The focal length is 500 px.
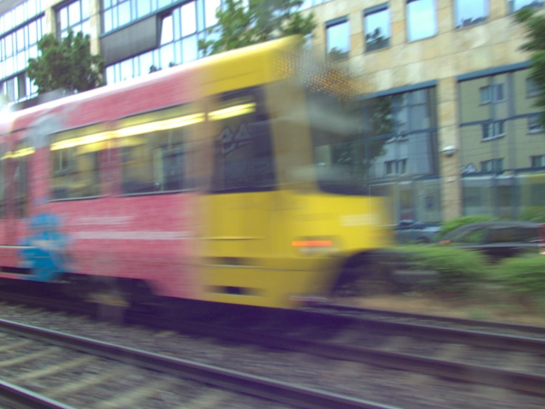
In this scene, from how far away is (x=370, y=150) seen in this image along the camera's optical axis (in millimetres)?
5118

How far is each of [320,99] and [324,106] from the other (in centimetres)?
11

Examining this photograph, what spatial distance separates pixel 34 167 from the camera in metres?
7.98

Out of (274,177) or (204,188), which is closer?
(274,177)

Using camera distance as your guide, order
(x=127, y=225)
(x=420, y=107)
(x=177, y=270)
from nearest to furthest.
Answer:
1. (x=177, y=270)
2. (x=127, y=225)
3. (x=420, y=107)

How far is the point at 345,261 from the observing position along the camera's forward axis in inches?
205

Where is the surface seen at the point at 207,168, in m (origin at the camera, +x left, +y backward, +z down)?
(0.81, -6.16, -0.44)

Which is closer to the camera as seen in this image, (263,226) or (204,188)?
(263,226)

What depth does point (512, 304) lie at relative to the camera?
7.50 meters

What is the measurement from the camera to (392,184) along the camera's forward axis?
5.52 metres

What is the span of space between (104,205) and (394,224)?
13.2 feet

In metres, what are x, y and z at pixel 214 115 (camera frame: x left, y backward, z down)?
(1.00, -8.62, -1.49)

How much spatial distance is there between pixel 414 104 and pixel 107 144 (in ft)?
19.8

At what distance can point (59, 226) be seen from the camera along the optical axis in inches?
299

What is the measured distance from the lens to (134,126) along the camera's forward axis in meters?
9.50

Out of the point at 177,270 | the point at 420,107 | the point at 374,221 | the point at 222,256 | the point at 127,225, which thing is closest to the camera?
the point at 374,221

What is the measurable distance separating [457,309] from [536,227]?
233 inches

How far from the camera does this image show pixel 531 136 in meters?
18.2

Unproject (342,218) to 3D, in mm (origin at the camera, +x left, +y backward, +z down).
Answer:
(-682, -5243, 142)

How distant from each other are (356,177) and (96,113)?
13.5ft

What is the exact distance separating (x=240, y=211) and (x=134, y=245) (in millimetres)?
1817

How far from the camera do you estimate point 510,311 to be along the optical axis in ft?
24.3
